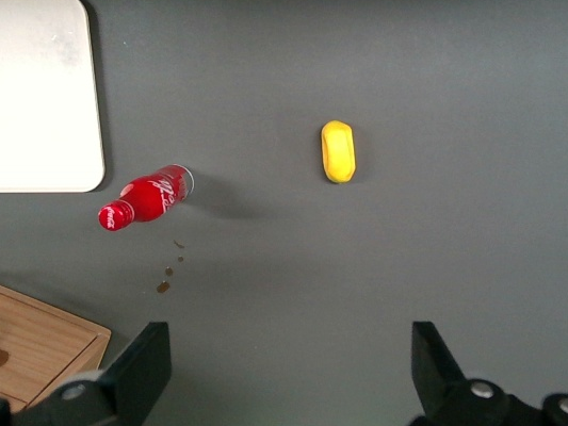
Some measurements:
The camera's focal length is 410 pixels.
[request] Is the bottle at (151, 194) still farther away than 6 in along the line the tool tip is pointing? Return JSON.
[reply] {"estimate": true}
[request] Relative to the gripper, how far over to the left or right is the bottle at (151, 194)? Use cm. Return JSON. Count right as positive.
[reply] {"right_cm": -17.2}
